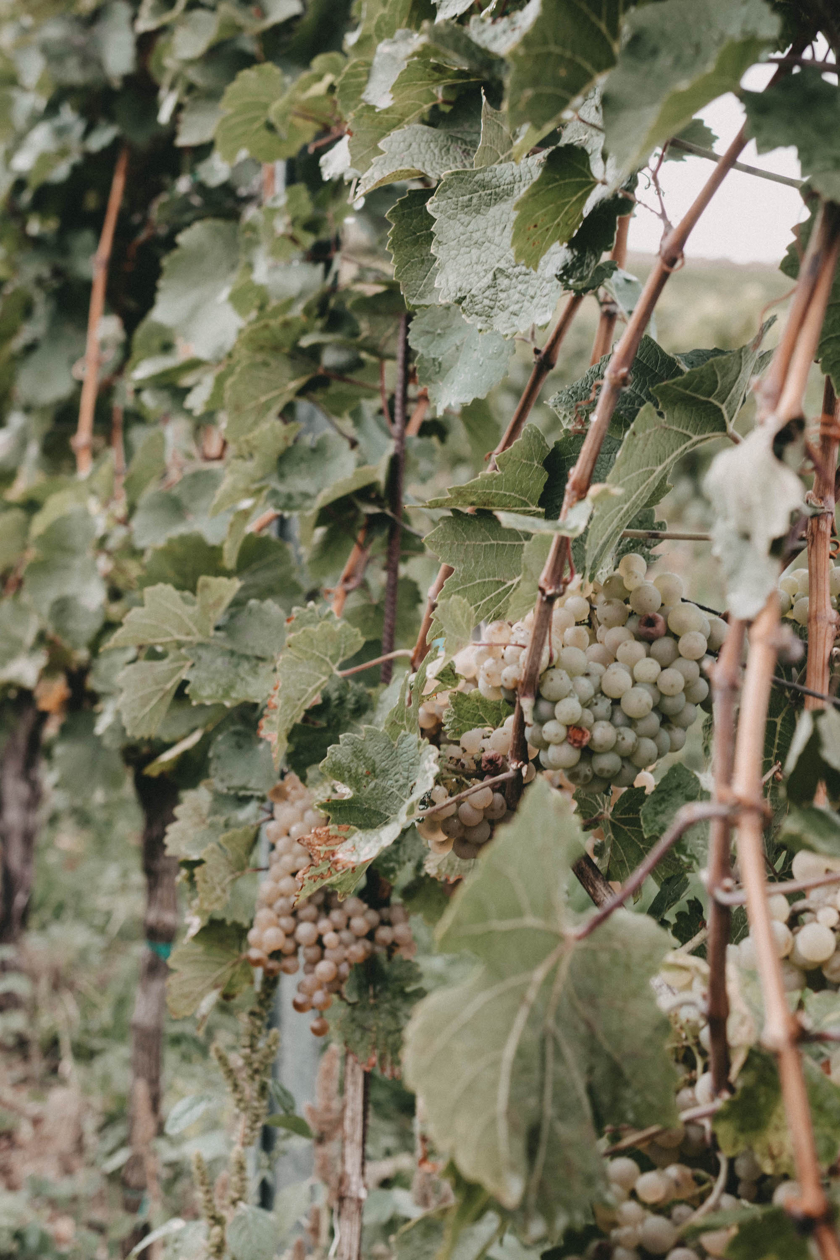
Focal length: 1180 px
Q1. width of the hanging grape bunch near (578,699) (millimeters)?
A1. The hanging grape bunch near (578,699) is approximately 86mm in width.

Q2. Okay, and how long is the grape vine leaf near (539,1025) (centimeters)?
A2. The actual length of the grape vine leaf near (539,1025) is close to 13.9cm.

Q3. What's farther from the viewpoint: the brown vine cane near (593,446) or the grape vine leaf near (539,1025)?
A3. For the brown vine cane near (593,446) versus the grape vine leaf near (539,1025), the deeper object is the brown vine cane.

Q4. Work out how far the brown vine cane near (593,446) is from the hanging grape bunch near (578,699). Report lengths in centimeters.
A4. The vector from the brown vine cane near (593,446) to the hanging grape bunch near (578,699) has a length of 10.3cm.

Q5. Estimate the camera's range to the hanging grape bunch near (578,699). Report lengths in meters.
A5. The depth of the hanging grape bunch near (578,699) is 0.481m.

